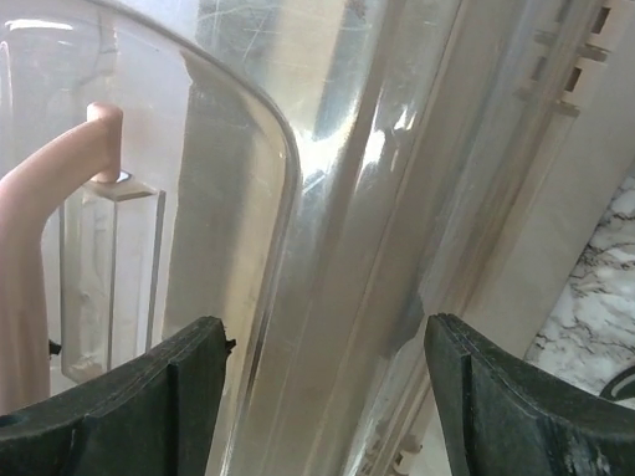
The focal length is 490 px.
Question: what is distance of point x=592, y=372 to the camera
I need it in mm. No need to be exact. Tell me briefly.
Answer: Judging by eye, point x=592, y=372 is 265 mm from the camera.

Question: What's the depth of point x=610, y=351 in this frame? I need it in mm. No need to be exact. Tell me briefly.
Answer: Judging by eye, point x=610, y=351 is 256 mm from the camera.

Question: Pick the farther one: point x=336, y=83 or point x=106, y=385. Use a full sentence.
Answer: Ranking point x=336, y=83 and point x=106, y=385 by depth, the farther comes out as point x=336, y=83.

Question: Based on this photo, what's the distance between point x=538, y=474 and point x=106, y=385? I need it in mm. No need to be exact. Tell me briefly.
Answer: The Euclidean distance from point x=538, y=474 to point x=106, y=385 measures 74 mm.

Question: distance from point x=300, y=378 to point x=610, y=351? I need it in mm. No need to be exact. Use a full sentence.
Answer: Measured in 3D, the distance from point x=300, y=378 to point x=610, y=351 is 207 mm.

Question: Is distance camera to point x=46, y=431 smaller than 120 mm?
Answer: Yes

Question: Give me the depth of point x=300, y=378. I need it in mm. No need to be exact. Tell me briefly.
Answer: The photo places point x=300, y=378 at a depth of 135 mm.

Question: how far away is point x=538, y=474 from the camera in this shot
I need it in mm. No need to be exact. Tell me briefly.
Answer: The depth of point x=538, y=474 is 60 mm.

